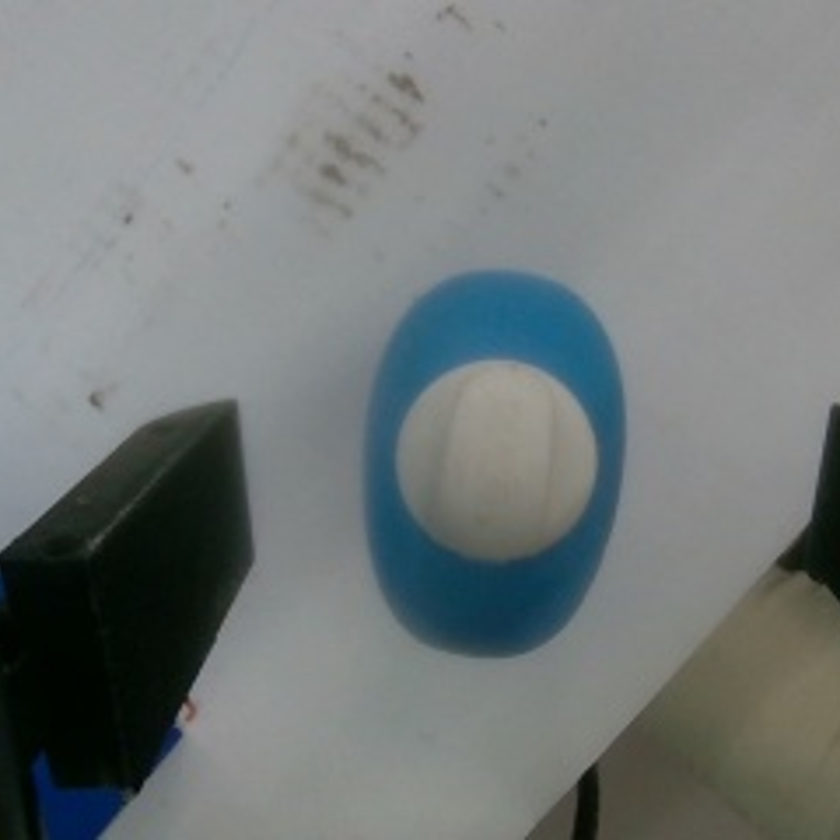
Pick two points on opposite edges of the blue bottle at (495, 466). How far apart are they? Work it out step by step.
Actual span ≈ 7.7 cm
Edge pixels: (495, 274), (495, 652)
Span in the image = 652 - 274 = 378 px
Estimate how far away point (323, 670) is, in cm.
31.9
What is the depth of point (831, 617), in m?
0.428
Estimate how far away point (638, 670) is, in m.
0.315
